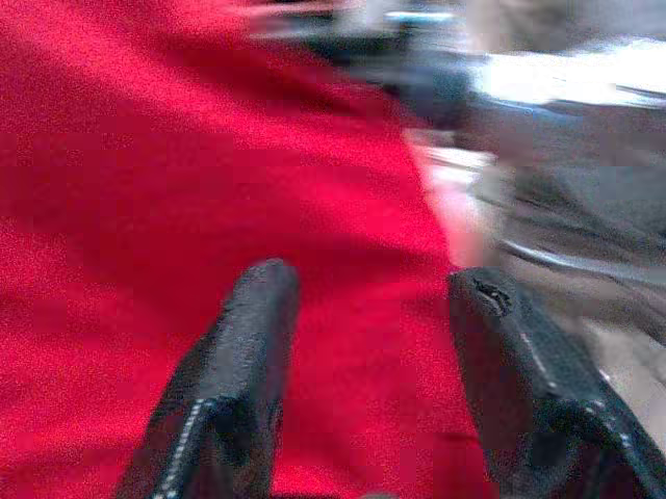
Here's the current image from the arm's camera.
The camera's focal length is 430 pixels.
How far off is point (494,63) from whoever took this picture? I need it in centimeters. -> 21.6
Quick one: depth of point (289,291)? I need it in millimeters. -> 90
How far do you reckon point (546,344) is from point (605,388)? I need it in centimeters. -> 1.0
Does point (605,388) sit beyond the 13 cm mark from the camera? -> no
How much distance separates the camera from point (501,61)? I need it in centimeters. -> 21.7
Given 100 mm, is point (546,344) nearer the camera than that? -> yes
